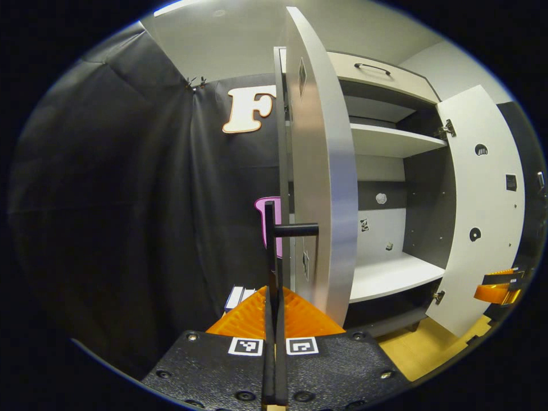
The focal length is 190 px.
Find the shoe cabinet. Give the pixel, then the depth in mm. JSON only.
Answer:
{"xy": [394, 143], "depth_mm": 405}

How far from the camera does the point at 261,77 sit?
2.266 ft

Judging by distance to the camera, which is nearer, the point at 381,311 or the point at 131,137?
the point at 131,137

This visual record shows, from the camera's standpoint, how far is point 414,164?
509 millimetres

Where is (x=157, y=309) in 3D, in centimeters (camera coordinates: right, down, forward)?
(-36.1, 36.1, 39.1)

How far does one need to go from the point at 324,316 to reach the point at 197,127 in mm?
888

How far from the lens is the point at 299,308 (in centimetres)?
9.9

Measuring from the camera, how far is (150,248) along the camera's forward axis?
43.6 centimetres

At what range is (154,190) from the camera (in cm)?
48.0

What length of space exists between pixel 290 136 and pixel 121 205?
42.7 centimetres

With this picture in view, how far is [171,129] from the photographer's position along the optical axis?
0.557 metres

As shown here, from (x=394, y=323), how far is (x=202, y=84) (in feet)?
4.685

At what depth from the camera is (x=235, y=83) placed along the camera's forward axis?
2.300 feet

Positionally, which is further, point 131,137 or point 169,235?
point 169,235

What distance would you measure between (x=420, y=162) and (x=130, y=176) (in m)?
0.897

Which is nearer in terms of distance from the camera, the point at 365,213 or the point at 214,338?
the point at 214,338

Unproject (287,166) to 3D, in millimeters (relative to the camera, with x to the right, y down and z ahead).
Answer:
(24, -74, 303)

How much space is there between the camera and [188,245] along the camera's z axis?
2.201ft
